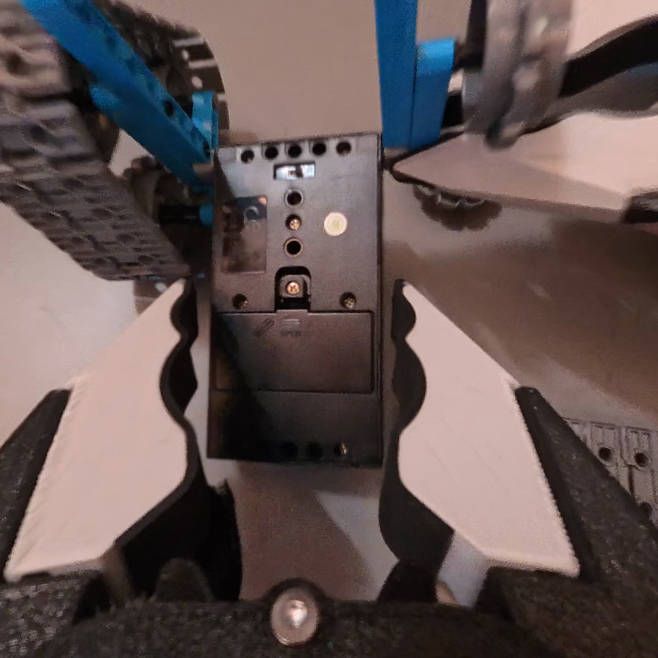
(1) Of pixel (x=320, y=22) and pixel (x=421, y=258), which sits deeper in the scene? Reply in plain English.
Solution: My answer is pixel (x=320, y=22).
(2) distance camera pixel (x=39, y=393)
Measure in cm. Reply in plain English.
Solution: 16.4 centimeters.
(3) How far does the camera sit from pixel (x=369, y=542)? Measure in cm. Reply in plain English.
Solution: Pixel (x=369, y=542) sits about 16.1 centimeters away.
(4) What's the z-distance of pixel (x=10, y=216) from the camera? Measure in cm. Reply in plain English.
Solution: Close to 18.4 centimeters.
